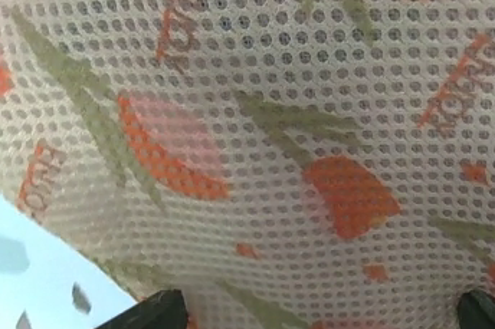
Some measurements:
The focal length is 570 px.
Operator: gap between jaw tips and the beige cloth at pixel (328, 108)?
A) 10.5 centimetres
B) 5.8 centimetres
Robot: B
